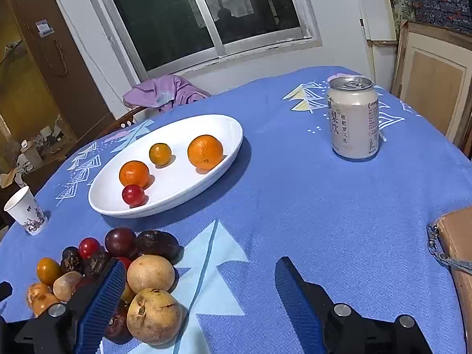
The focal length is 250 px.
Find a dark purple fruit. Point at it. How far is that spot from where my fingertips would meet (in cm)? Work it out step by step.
Where the fingertips would meet: at (203, 264), depth ≈ 12.9 cm
Dark purple fruit: at (163, 244), depth ≈ 22.5 cm
Ahead = object depth - fingertip depth = 22.5 - 12.9 = 9.6 cm
Right of the fingertips ≈ -3.7 cm
Down from the fingertips ≈ 0.8 cm
Distance = sqrt(ahead^2 + right^2 + down^2) = sqrt(9.6^2 + (-3.7)^2 + 0.8^2) = 10.3 cm
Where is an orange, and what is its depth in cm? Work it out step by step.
Pixel: (205, 151)
Edge pixels: (192, 164), (217, 139)
Size in the image = sqrt((217 - 192)^2 + (164 - 139)^2) = 35 px
Real size ≈ 4.6 cm
Distance = focal length * real size / size in the image = 250 * 4.6 / 35 = 32.9 cm
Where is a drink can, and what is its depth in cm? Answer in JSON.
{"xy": [353, 102], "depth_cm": 20.9}
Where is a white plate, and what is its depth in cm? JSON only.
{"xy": [108, 197], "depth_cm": 36.9}
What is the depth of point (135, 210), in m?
0.271
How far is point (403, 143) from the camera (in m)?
0.232
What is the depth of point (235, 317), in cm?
17.5
